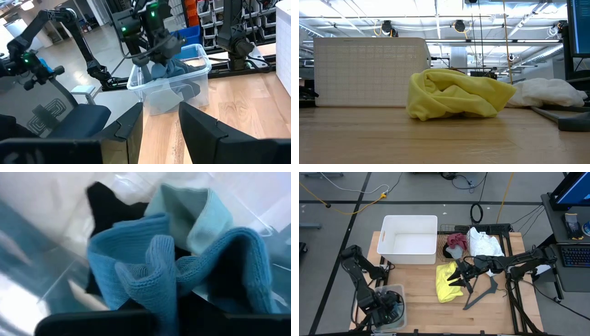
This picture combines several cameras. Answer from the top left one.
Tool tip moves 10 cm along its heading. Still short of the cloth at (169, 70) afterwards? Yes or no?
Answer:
Yes.
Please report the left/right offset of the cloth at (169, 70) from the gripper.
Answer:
Roughly 5.6 cm right.
